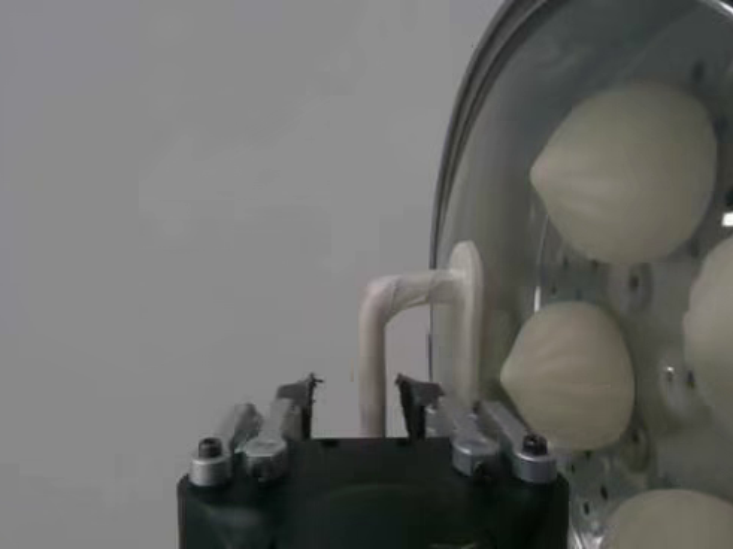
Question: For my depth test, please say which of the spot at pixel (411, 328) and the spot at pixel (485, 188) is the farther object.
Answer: The spot at pixel (411, 328)

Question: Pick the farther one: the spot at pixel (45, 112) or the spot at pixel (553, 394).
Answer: The spot at pixel (45, 112)

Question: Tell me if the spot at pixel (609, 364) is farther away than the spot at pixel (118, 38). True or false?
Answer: False

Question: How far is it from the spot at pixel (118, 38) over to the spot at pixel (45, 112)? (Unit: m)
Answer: 0.110 m

